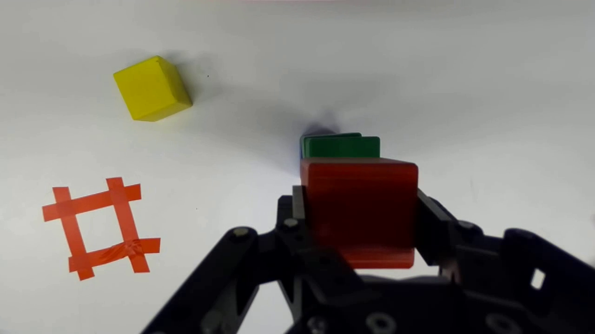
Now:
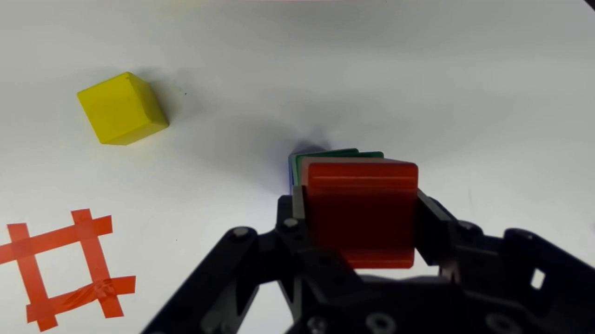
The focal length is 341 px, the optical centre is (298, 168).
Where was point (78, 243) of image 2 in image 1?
[111, 206]
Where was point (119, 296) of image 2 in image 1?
[146, 254]
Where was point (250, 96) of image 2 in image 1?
[267, 80]
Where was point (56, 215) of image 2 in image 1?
[93, 181]
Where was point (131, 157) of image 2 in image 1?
[159, 133]
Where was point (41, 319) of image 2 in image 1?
[81, 270]
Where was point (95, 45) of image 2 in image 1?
[129, 29]
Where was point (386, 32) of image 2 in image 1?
[398, 22]
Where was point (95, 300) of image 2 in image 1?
[126, 257]
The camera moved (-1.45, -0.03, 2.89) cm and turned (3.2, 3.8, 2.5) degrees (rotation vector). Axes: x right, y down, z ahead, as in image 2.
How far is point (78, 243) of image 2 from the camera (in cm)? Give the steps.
Same point in image 1: (111, 206)
Lens distortion: small
With the camera's turn undone = (111, 206) rotated by (-3.2, -3.8, -2.5) degrees = (81, 236)
Parallax in y = 236 − 243 = -7 px, too small to triangulate
Depth by eye ≈ 34.2 cm
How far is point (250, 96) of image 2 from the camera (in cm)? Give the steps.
Same point in image 1: (267, 80)
Lens distortion: small
With the camera's turn undone = (267, 80) rotated by (-3.2, -3.8, -2.5) degrees = (241, 101)
Parallax in x = 241 − 250 = -9 px, too small to triangulate
Depth by eye ≈ 34.9 cm
